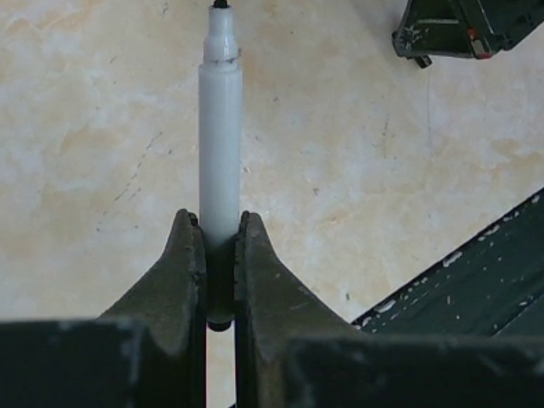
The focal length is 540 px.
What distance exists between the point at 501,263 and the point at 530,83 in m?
0.147

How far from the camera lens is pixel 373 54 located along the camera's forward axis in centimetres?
38.0

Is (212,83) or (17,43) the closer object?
(212,83)

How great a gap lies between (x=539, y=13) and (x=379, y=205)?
14.9 cm

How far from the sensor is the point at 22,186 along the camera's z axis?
0.918ft

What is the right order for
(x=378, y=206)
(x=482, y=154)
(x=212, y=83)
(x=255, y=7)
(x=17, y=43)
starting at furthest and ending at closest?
(x=482, y=154)
(x=378, y=206)
(x=255, y=7)
(x=17, y=43)
(x=212, y=83)

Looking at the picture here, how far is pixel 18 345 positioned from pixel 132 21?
0.307 metres

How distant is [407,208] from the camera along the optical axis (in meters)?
0.384

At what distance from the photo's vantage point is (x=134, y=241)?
0.304 metres

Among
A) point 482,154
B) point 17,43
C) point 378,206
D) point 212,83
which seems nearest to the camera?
point 212,83

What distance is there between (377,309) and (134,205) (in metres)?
0.173

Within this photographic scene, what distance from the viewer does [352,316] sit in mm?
361

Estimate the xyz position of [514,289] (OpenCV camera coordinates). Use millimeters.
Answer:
(175, 61, 415)

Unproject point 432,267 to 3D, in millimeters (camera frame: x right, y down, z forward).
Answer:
(110, 43, 390)

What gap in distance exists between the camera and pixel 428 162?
394 millimetres

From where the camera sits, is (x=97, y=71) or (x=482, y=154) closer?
(x=97, y=71)

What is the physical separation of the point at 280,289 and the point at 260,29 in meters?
0.281

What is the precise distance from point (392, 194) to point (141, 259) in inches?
6.96

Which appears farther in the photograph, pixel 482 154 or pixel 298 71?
pixel 482 154

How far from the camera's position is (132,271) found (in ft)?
0.994

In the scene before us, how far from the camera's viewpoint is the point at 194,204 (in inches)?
12.60

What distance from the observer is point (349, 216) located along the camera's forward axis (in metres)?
0.364

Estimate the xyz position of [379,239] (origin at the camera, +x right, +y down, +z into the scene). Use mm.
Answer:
(71, 23, 373)
